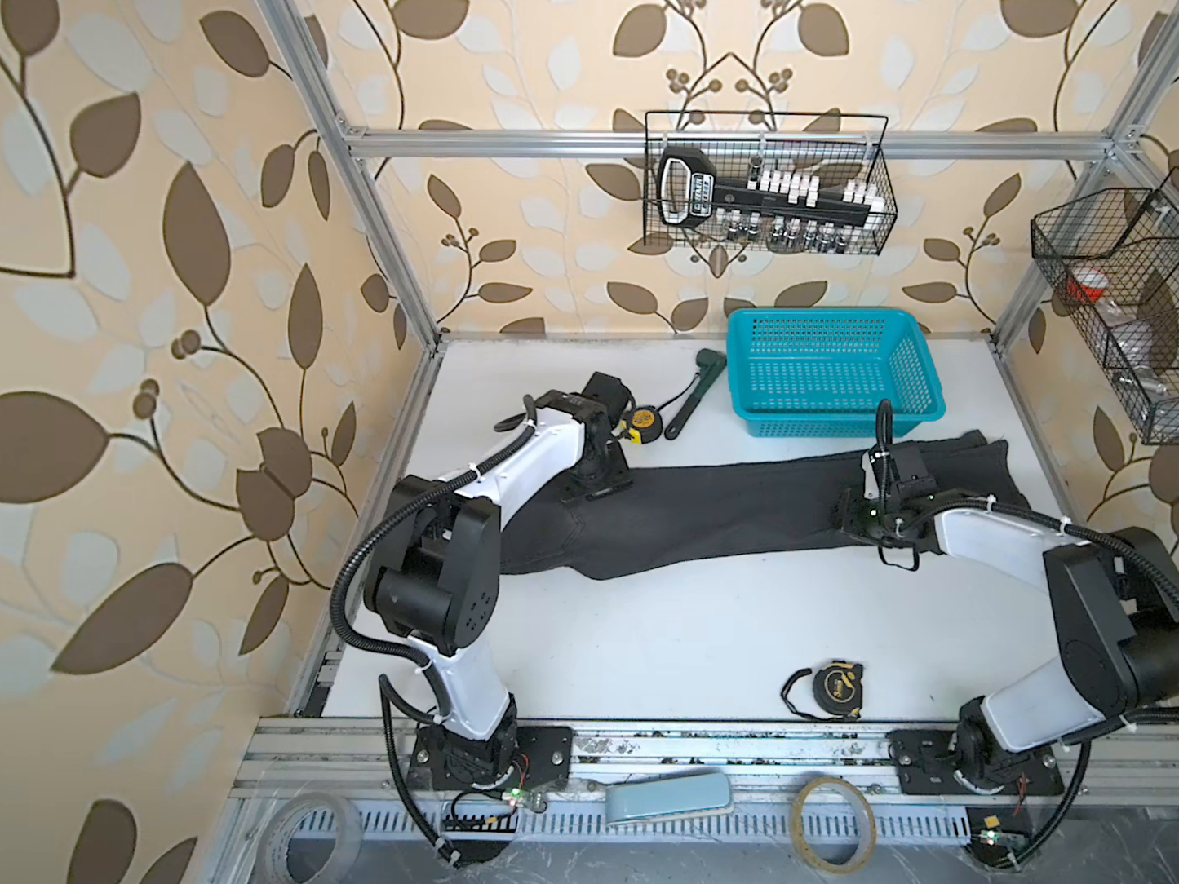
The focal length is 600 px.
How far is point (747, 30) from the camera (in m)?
0.82
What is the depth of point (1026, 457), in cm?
105.3
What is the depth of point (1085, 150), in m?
0.93
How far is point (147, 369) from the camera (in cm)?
61.7
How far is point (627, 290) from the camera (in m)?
1.18
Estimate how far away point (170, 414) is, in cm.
64.5
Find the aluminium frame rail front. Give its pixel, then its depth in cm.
(275, 755), 77.1 cm
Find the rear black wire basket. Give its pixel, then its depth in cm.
(724, 179), 85.9 cm
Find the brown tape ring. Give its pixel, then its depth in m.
(870, 826), 0.676 m
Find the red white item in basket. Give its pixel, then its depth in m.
(1091, 289), 0.823 m
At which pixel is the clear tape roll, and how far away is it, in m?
(273, 837), 0.679 m
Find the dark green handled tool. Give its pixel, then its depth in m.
(710, 362), 1.168 m
